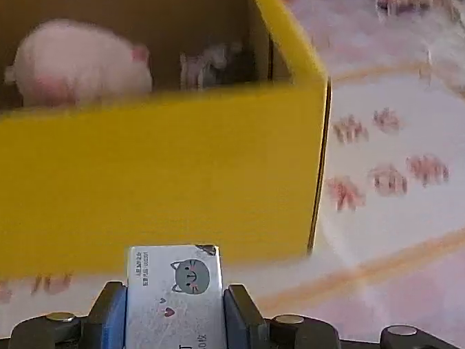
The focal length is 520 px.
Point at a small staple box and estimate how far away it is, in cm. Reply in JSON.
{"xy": [177, 323], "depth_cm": 12.7}
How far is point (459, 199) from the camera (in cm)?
31.8
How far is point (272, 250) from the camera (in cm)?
29.1
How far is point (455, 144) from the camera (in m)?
0.361
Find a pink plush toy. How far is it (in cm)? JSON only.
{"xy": [80, 65], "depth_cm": 36.9}
